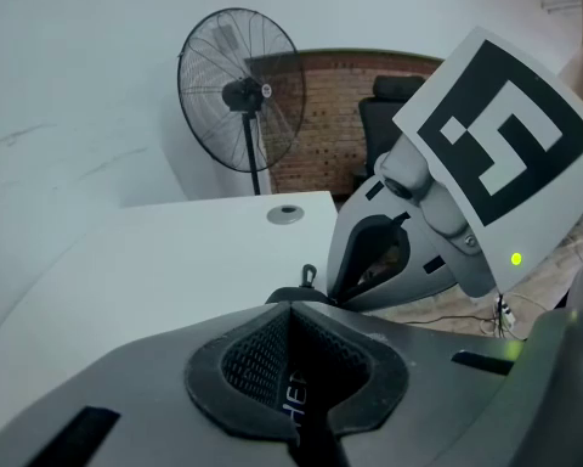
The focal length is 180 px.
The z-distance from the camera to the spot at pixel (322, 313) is 101 millimetres.
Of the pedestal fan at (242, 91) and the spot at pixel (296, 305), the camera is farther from the pedestal fan at (242, 91).
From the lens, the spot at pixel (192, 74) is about 458 millimetres away.
